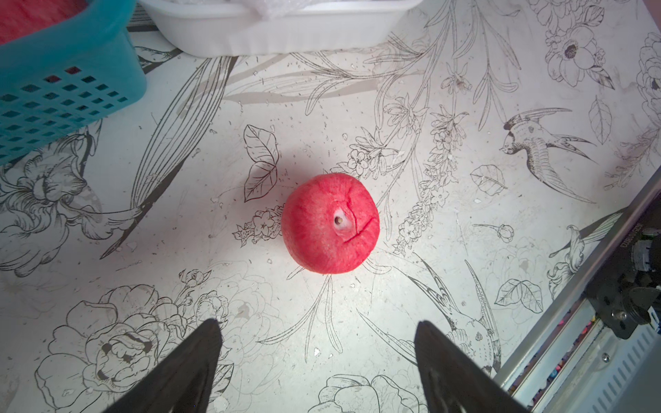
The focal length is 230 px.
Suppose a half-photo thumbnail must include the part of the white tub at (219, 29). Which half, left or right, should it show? left
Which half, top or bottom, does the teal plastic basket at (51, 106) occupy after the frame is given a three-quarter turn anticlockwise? top
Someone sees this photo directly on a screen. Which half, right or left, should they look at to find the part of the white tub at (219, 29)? left
